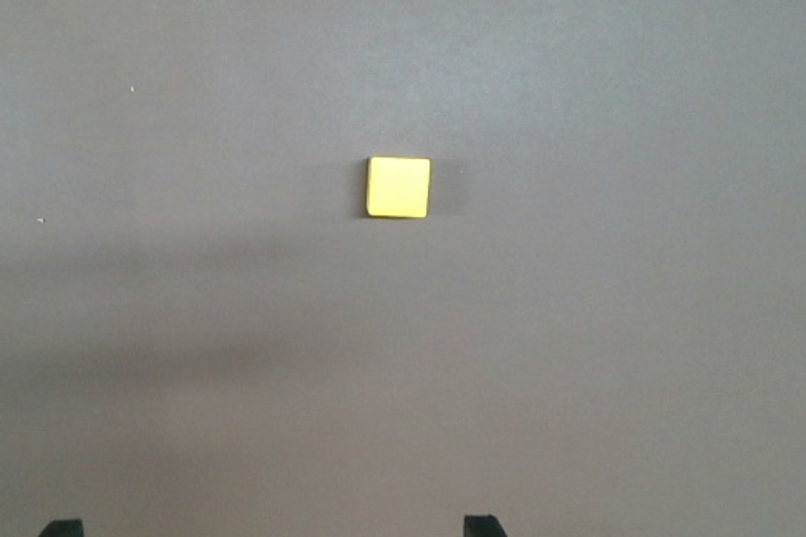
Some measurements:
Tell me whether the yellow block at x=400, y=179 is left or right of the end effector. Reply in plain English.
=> Horizontally, the yellow block at x=400, y=179 is offset from the gripper to the right.
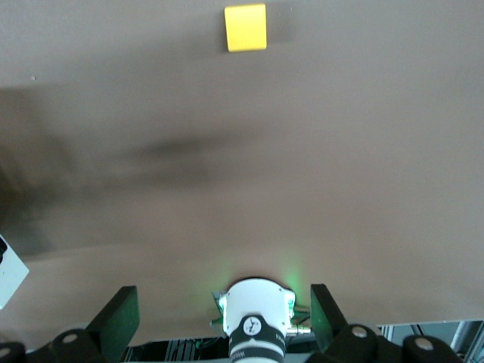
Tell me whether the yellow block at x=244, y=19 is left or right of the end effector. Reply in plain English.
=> Horizontally, the yellow block at x=244, y=19 is offset from the gripper to the right.
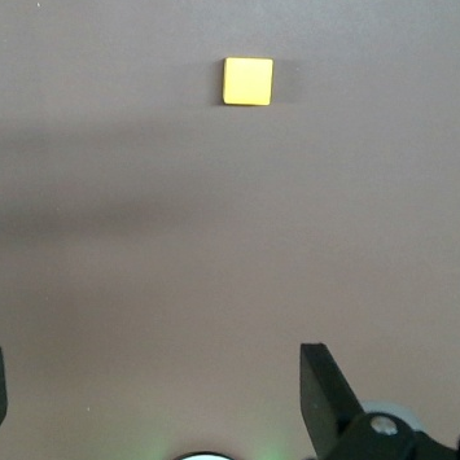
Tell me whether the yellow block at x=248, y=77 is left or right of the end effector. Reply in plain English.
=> Horizontally, the yellow block at x=248, y=77 is offset from the gripper to the right.
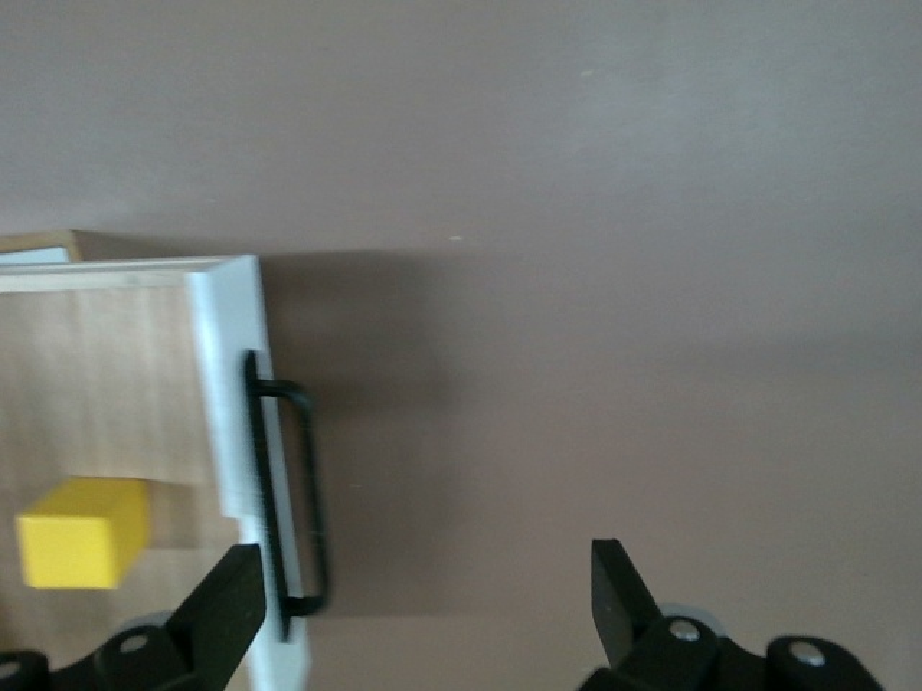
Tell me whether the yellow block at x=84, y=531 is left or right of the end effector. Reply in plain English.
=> Horizontally, the yellow block at x=84, y=531 is offset from the gripper to the left.
